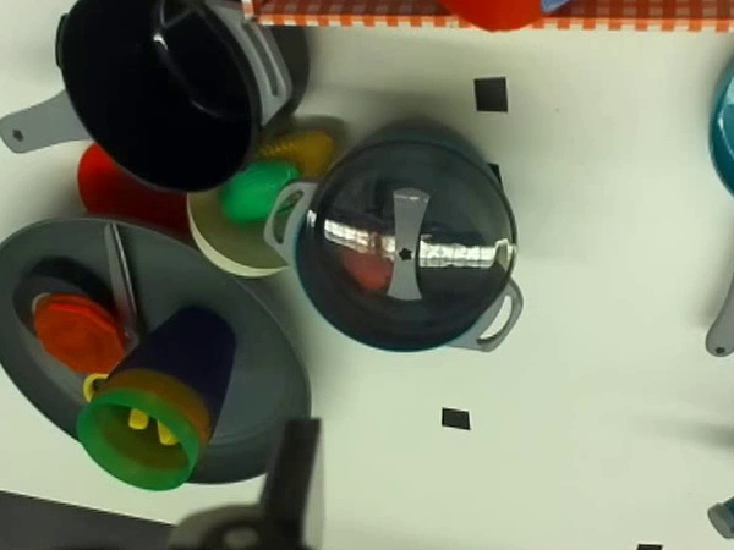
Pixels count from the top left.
Which object has the greater depth, the spot at pixel (672, 526) or the round glassy-black lid located at (405, 247)?
Answer: the spot at pixel (672, 526)
How far away does the spot at pixel (571, 237) sit from the point where this was shot?
Answer: approximately 0.554 meters
Distance of the spot at pixel (483, 253) from the lens?
Answer: approximately 0.474 meters
Can you estimate how far the round glassy-black lid located at (405, 247) is from the spot at pixel (483, 253)?
Answer: approximately 0.042 meters
Range to the spot at pixel (61, 188)?
Answer: approximately 0.627 meters
At what distance from the camera does the spot at pixel (67, 402) appear?
Answer: approximately 0.705 meters
Depth estimate for the spot at pixel (96, 284), please.
Answer: approximately 0.639 meters
Distance of the spot at pixel (96, 284) relative to the spot at pixel (67, 402)?
Answer: approximately 0.123 meters
